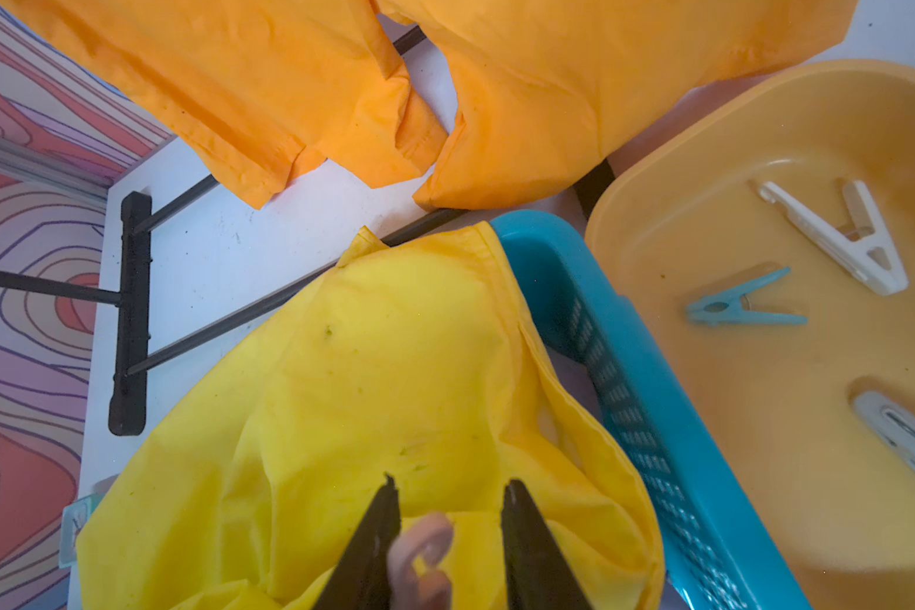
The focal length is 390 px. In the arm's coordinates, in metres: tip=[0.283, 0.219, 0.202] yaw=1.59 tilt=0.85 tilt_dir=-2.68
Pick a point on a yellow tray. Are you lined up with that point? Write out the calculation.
Yellow tray: pixel (893, 563)
Going straight down, the gripper lands at: (457, 503)
Error right in the image ≈ 0.137 m
Error up in the image ≈ -0.045 m
Image right, in the arm's axes = (cos(yaw), sin(yaw)) = (cos(1.59), sin(1.59)) = (-0.019, 1.000)
Image up, in the arm's axes = (-sin(yaw), cos(yaw)) = (-1.000, -0.019)
Move = error right × image right + error up × image up = 0.137 × (-0.019, 1.000) + (-0.045) × (-1.000, -0.019) = (0.042, 0.138) m
Goal = tip + move = (0.283, 0.219) + (0.042, 0.138) = (0.325, 0.357) m
Length of the move = √(0.042² + 0.138²) = 0.144 m
Lined up (within 0.02 m)? 0.144 ≥ 0.02, so no
